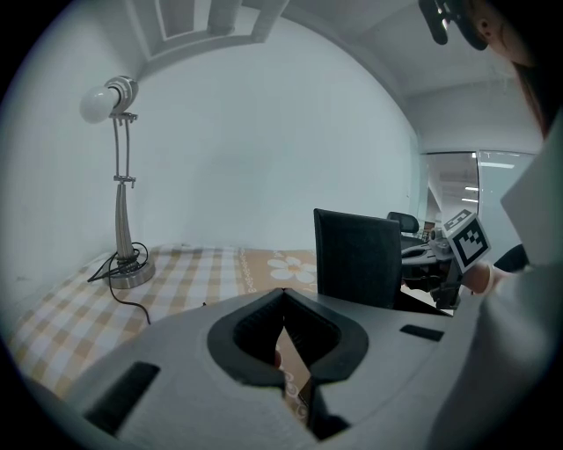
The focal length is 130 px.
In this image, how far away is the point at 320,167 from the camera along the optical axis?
0.621 m

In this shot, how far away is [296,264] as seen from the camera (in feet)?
1.533

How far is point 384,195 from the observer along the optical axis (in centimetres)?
92.7

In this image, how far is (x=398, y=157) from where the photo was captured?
0.993 meters

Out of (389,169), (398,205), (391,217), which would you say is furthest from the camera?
(398,205)

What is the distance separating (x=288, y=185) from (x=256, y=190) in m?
0.142

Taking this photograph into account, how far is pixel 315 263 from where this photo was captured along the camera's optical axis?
50.0cm

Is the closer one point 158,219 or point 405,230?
point 158,219

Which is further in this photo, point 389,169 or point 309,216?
point 389,169

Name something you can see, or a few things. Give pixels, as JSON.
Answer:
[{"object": "raised lid", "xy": [355, 256]}]

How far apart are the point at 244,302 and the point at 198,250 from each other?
43.7cm

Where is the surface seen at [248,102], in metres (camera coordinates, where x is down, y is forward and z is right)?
(-0.507, 0.431, -0.139)

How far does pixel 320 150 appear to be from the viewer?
1.986 feet

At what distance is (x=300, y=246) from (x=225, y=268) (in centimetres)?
37.7

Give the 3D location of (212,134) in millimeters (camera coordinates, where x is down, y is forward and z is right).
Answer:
(-333, 410, -260)

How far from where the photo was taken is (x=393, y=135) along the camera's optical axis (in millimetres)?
918

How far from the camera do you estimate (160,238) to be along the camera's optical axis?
39.6cm

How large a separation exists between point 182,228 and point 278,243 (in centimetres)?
39.9
